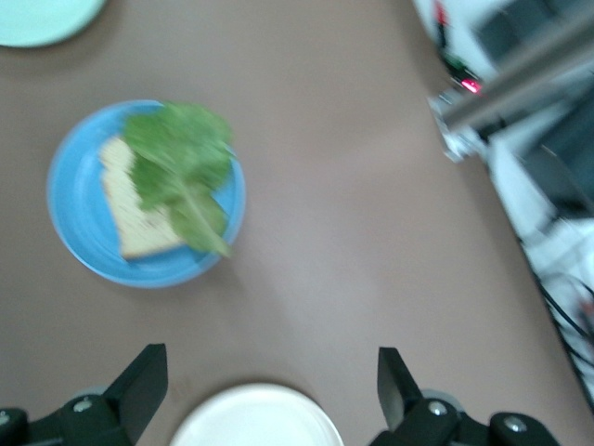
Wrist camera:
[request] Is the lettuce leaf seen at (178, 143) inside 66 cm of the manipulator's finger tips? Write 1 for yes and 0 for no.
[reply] 1
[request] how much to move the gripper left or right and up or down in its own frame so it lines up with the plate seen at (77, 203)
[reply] 22.5 cm left, 5.6 cm up
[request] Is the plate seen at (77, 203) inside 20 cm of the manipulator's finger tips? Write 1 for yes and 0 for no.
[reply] 0
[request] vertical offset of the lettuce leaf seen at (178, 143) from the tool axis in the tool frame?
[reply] 11.9 cm up
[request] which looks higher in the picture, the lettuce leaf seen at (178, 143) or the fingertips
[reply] the lettuce leaf seen at (178, 143)
